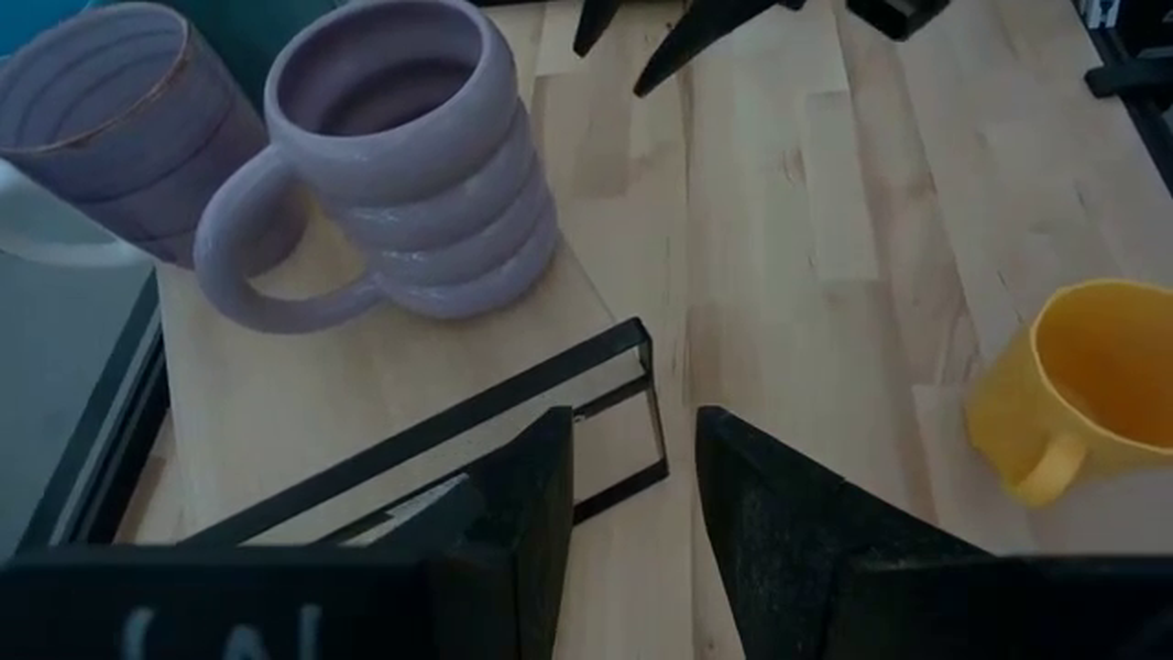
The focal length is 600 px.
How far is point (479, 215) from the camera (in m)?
0.206
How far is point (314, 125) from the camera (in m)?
0.198
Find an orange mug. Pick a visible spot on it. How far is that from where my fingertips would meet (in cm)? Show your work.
Where the fingertips would meet: at (645, 439), depth ≈ 11.0 cm
Orange mug: at (1069, 409), depth ≈ 25.8 cm
Ahead = object depth - fingertip depth = 25.8 - 11.0 = 14.8 cm
Right of the fingertips ≈ 20.0 cm
Down from the fingertips ≈ 1.4 cm
Straight-line distance = sqrt(ahead^2 + right^2 + down^2) = sqrt(14.8^2 + 20.0^2 + 1.4^2) = 24.9 cm
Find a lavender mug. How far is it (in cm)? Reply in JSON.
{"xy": [462, 248], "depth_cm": 21.5}
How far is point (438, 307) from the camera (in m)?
0.234
